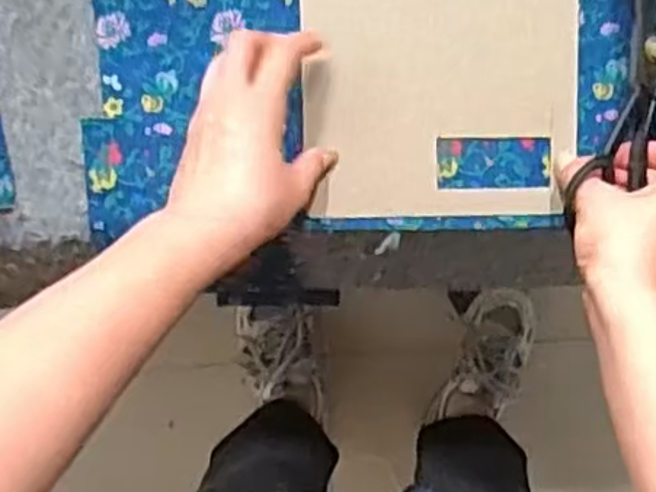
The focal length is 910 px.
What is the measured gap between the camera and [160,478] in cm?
139.9

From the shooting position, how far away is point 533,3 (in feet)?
1.915

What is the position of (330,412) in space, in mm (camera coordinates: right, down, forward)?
(6, 245, 1341)

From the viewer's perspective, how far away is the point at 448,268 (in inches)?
50.63

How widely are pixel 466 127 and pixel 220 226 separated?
7.75 inches

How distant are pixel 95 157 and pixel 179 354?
835 mm

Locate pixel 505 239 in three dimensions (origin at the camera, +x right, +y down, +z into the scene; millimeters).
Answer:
(253, -9, 1279)

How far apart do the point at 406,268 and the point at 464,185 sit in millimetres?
684

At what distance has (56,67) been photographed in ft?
2.013

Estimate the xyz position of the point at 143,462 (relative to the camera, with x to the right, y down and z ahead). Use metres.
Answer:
(-0.273, 0.323, 1.391)

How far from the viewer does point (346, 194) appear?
606mm

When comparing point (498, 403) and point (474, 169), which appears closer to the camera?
point (474, 169)

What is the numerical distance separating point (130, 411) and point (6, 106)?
846 mm

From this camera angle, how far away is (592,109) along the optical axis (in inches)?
23.41

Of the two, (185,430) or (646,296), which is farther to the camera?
(185,430)

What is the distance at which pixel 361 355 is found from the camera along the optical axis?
1.330 metres

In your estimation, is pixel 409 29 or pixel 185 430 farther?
pixel 185 430

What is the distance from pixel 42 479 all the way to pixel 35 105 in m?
0.297

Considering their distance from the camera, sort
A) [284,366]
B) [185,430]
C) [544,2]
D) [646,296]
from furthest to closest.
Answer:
1. [185,430]
2. [284,366]
3. [544,2]
4. [646,296]

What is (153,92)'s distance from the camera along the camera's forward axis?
60.7 cm

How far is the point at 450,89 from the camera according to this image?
595 millimetres

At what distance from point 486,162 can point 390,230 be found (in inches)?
3.10

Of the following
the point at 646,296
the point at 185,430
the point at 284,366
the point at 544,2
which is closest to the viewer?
the point at 646,296
